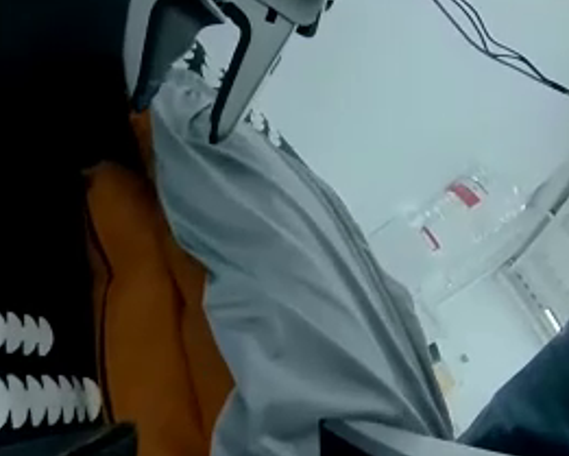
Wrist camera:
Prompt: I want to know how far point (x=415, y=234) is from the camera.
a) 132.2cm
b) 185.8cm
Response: a

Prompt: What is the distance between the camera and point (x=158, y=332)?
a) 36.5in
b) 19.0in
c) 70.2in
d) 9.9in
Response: d

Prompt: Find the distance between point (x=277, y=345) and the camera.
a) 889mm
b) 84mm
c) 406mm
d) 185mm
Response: d

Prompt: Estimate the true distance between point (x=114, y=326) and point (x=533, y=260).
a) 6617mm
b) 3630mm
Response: a

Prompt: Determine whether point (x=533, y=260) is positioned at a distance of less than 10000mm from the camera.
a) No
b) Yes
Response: b

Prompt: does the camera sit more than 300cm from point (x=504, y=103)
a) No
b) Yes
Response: a

